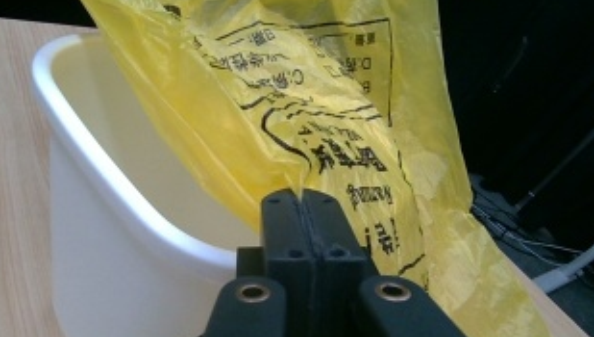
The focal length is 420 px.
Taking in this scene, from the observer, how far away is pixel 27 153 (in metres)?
0.301

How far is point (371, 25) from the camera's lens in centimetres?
19.2

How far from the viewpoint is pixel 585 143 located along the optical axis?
181.9 centimetres

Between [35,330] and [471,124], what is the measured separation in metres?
1.661

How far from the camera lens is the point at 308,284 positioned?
7.6cm

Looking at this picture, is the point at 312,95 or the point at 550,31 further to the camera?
the point at 550,31

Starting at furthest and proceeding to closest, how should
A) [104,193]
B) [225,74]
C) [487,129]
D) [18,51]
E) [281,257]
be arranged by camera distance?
[487,129], [18,51], [225,74], [104,193], [281,257]

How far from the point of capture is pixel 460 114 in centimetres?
154.9

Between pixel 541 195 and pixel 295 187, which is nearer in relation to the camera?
pixel 295 187

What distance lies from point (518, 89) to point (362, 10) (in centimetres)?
168.8

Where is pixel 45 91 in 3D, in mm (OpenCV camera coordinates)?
(-79, -24, 125)

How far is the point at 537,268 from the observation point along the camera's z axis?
5.812ft

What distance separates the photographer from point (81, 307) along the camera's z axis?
7.35 inches

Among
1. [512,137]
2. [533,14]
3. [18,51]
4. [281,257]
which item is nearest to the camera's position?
[281,257]

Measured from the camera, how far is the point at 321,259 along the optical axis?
7.8 centimetres

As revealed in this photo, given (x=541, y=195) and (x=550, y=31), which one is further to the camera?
(x=541, y=195)

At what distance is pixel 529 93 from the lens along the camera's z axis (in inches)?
70.86

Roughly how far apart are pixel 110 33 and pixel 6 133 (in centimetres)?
23.6

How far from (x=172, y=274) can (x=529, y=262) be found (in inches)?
77.74

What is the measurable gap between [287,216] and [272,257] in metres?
0.017

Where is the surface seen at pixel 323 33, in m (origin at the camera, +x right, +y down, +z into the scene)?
(0.011, -0.059, 0.188)

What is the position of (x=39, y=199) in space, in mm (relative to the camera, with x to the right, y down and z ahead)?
(-179, 21, 274)

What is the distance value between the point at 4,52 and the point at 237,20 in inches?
13.08
